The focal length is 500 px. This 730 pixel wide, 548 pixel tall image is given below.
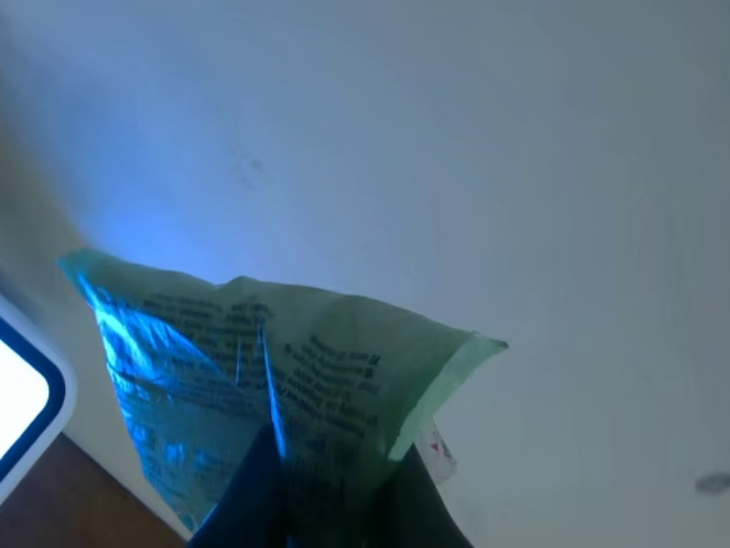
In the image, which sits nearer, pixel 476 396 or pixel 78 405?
pixel 476 396

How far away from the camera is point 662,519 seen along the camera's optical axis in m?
0.293

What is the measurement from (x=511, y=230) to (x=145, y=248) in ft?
0.504

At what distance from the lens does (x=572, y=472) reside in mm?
275

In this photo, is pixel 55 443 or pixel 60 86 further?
pixel 55 443

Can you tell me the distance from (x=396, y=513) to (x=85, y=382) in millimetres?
254

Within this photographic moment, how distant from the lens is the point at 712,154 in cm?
17.6

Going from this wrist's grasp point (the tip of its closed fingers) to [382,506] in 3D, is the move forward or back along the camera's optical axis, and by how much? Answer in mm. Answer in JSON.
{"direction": "back", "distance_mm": 30}

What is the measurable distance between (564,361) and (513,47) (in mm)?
139

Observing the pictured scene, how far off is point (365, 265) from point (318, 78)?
77mm

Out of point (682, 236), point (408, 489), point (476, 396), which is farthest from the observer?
point (476, 396)

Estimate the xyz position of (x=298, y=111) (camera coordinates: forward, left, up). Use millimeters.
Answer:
(174, 24, 58)

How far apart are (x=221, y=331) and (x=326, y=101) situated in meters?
0.105

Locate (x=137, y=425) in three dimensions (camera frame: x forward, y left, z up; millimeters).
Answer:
(115, 55, -37)

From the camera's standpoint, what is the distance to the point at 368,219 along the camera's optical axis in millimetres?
196

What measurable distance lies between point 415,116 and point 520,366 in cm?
12.7

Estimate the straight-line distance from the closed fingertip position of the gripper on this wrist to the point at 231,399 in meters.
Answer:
0.021

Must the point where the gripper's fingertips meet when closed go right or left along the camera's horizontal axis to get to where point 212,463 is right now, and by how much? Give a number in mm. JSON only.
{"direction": "left", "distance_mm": 25}

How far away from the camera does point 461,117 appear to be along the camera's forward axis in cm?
17.3

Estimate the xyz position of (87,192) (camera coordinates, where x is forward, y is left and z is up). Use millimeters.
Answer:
(195, 115, 34)

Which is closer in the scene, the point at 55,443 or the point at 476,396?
the point at 476,396

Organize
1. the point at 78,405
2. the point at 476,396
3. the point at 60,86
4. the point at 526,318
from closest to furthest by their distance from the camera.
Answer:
the point at 60,86
the point at 526,318
the point at 476,396
the point at 78,405

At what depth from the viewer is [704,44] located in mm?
158

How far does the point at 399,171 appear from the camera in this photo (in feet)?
0.605

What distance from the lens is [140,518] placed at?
12.64 inches

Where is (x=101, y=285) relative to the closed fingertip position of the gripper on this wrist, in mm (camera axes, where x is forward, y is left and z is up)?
(19, 55, 32)

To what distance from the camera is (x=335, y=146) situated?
0.181m
